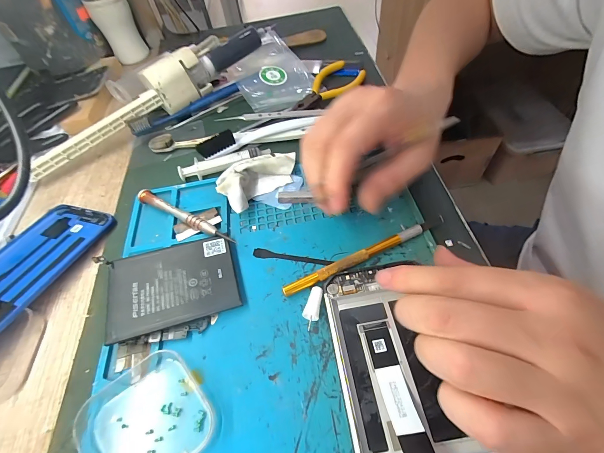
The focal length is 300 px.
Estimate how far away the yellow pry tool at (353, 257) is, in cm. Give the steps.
Edge pixels: (283, 292), (442, 217)
True span parallel to the image plane ≈ 13.4 cm
Span in the image = √((442 − 283)² + (292 − 217)²) = 176 px
Distance from the camera = focal length × true span ÷ span in the image = 300 × 13.4 ÷ 176 = 22.8 cm
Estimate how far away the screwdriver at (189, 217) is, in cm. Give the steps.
Edge pixels: (139, 193), (234, 243)
True span parallel to the image plane ≈ 9.3 cm
Span in the image = √((234 − 139)² + (243 − 193)²) = 107 px
Distance from the camera = focal length × true span ÷ span in the image = 300 × 9.3 ÷ 107 = 26.1 cm
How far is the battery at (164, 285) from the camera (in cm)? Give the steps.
Edge pixels: (106, 309), (238, 282)
True span parallel to the image plane ≈ 9.8 cm
Span in the image = √((238 − 106)² + (309 − 282)²) = 135 px
Distance from the camera = focal length × true span ÷ span in the image = 300 × 9.8 ÷ 135 = 21.8 cm
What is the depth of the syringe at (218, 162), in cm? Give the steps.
Edge pixels: (182, 181), (266, 149)
True span parallel to the image plane ≈ 9.0 cm
Span in the image = √((266 − 182)² + (181 − 149)²) = 90 px
Distance from the camera = focal length × true span ÷ span in the image = 300 × 9.0 ÷ 90 = 30.0 cm
